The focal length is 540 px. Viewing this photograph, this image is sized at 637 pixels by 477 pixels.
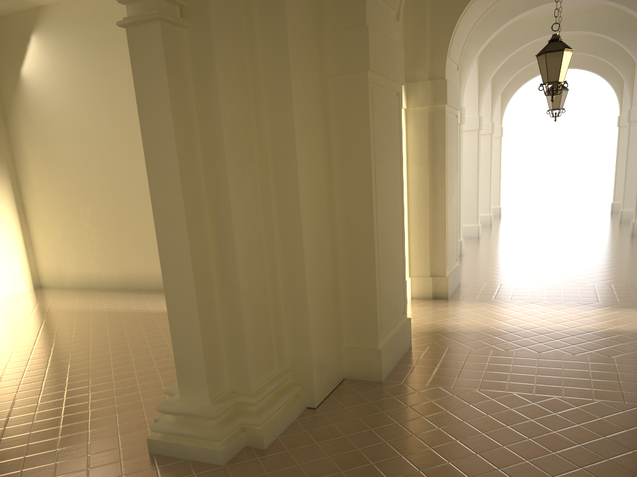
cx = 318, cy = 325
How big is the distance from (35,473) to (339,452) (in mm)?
2875

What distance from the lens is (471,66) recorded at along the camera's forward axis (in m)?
14.3

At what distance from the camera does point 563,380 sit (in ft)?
21.1

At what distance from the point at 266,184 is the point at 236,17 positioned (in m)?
1.49

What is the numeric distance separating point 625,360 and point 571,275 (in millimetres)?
5578

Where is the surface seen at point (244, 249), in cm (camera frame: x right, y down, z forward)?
(-71, -72, 521)

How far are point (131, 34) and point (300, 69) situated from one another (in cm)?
162

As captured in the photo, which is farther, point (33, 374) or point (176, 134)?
point (33, 374)

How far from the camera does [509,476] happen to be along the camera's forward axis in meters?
4.56

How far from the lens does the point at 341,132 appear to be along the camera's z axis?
6.15 meters

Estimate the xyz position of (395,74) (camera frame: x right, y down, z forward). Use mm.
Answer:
(943, -3085, 6684)

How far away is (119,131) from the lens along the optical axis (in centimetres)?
1271

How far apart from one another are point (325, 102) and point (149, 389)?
4.12 meters

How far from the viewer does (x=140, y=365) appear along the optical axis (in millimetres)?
8003

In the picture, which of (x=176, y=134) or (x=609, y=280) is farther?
(x=609, y=280)

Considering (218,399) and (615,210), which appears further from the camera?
(615,210)

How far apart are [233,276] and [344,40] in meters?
2.88

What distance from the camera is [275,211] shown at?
18.5 feet

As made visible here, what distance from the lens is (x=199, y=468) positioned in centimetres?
502

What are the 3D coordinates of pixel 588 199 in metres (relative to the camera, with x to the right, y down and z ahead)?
(15.84, -7.41, 31.93)

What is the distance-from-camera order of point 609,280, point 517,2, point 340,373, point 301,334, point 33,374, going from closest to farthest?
1. point 301,334
2. point 340,373
3. point 33,374
4. point 609,280
5. point 517,2

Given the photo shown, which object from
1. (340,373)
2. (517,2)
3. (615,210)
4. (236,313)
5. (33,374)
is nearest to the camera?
(236,313)

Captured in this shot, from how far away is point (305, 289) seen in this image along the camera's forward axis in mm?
5752
